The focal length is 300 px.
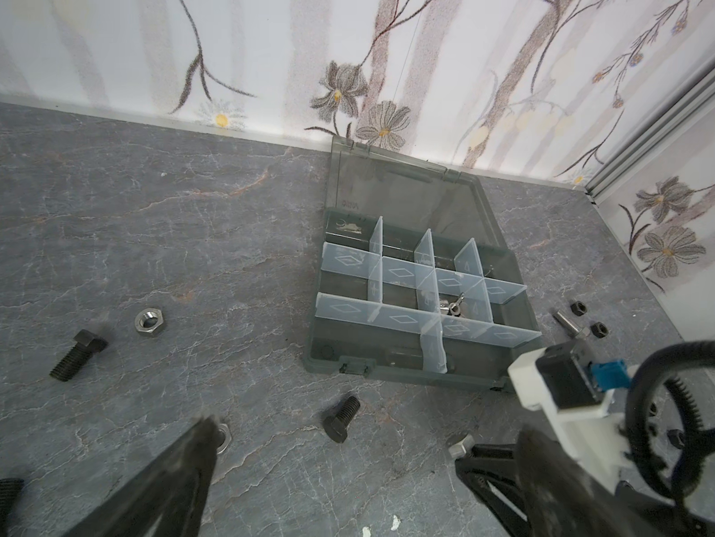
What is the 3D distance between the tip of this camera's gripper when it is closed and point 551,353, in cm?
15.8

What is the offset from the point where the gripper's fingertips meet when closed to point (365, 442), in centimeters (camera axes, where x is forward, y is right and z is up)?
(22.1, 0.7, -12.0)

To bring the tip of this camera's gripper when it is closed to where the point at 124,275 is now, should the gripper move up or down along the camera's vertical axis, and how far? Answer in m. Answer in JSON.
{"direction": "up", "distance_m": 0.043}

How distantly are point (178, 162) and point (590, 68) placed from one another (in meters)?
0.719

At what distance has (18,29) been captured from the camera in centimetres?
38.7

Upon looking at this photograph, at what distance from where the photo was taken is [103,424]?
0.885ft

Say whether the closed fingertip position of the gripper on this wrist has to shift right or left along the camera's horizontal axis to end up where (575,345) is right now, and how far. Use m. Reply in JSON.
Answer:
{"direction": "right", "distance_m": 0.135}

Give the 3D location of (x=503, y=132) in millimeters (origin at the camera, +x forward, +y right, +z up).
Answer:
(613, 305, 266)

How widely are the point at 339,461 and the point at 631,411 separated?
0.795ft

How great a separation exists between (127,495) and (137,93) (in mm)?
570

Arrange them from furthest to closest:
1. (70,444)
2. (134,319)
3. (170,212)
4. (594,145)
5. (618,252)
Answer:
(594,145) → (618,252) → (170,212) → (134,319) → (70,444)

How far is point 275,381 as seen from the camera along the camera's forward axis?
32.2cm

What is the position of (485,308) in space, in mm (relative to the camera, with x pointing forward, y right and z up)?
(382, 166, -48)

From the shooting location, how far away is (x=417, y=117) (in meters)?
0.561

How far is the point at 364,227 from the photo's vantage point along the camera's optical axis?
0.426 meters

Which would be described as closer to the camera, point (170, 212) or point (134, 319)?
point (134, 319)

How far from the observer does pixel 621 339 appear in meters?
0.492

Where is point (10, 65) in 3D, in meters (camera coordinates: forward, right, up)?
(0.416, -0.468, 0.255)

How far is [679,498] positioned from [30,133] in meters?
0.703

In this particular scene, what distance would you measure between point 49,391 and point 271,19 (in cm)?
47.2

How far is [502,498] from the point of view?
24.1 centimetres

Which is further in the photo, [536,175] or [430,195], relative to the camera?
[536,175]

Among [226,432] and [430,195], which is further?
[430,195]

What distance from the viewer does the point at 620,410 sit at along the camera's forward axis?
0.175 metres

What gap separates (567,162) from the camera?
2.309 ft

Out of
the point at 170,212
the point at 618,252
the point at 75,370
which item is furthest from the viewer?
the point at 618,252

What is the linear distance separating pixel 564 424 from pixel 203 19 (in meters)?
0.571
